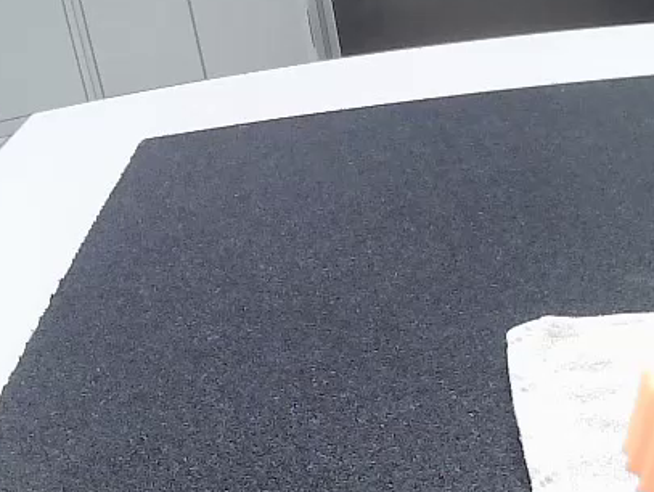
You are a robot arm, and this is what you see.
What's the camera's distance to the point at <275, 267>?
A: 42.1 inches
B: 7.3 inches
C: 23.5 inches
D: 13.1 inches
C

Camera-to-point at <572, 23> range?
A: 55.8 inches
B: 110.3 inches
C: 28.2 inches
A

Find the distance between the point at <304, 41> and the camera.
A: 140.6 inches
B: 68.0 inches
A

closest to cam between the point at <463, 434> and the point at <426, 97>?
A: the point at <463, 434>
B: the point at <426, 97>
A

